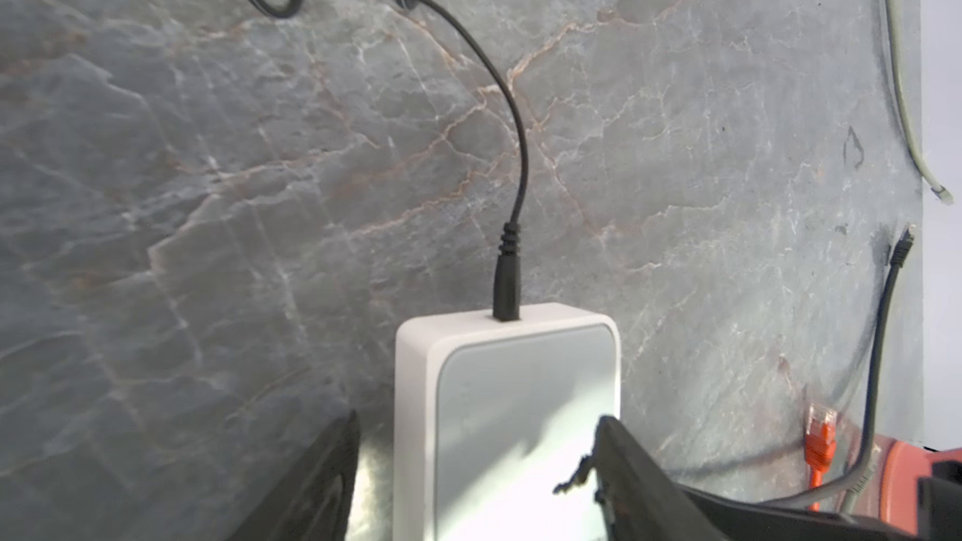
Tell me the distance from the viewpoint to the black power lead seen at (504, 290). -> Somewhere near 4.2 in.
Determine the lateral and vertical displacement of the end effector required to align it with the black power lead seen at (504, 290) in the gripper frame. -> You'd go 0.5 in right and 1.0 in up.
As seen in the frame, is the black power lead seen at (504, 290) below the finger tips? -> No.
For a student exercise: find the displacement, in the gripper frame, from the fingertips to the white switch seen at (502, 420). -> I'd say 0.4 in right, 0.2 in up and 0.1 in forward.
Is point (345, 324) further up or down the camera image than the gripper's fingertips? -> Point (345, 324) is further up in the camera image.
